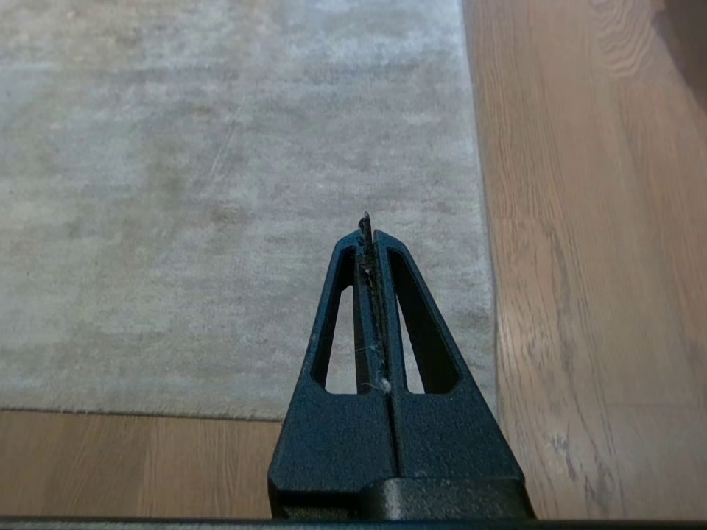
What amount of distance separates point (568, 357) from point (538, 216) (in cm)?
23.8

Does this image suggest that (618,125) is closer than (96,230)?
No

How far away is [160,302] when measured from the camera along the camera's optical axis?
2.396 ft

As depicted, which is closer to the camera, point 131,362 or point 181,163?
point 131,362

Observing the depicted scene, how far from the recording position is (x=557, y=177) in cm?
84.0

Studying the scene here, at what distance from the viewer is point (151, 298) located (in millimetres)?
732

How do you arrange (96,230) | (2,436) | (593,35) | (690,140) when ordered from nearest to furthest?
1. (2,436)
2. (96,230)
3. (690,140)
4. (593,35)

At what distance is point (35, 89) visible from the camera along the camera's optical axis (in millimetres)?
914

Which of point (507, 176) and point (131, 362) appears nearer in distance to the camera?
point (131, 362)

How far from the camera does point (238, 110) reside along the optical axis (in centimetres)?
89.5

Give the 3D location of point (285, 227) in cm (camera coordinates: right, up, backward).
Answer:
(-11.5, 6.1, -78.7)

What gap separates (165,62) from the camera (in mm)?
949

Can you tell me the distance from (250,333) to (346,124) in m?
0.428

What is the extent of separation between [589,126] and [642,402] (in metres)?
0.493

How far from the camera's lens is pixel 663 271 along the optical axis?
29.97 inches

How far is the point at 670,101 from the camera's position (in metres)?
0.917

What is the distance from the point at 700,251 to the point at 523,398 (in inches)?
15.32

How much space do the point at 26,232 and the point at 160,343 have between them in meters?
0.327

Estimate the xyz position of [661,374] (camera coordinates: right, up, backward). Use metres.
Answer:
(0.439, -0.157, -0.692)

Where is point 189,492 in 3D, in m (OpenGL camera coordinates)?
(-0.222, -0.309, -0.620)

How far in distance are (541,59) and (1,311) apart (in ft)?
3.536

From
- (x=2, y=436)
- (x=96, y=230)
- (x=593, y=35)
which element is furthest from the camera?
(x=593, y=35)

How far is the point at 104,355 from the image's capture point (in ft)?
2.283
